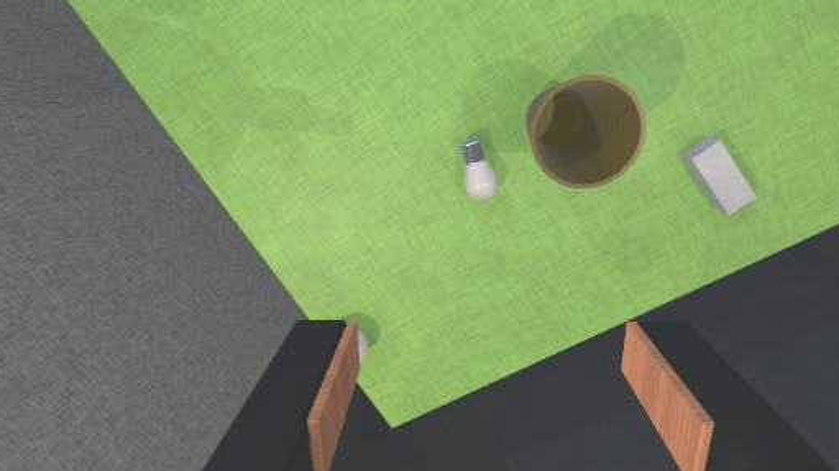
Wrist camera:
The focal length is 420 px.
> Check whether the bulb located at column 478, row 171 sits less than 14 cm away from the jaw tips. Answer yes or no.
No.
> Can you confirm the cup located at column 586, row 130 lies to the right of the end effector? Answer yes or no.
Yes.
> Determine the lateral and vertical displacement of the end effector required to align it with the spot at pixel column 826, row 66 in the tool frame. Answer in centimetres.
Right 27.7 cm, then up 7.3 cm.
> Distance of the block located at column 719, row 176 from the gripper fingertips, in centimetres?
Approx. 31.3 cm.
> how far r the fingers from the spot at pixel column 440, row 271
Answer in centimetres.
Approx. 28.2 cm.
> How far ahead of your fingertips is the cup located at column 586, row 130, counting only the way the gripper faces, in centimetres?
Approx. 24.2 cm.
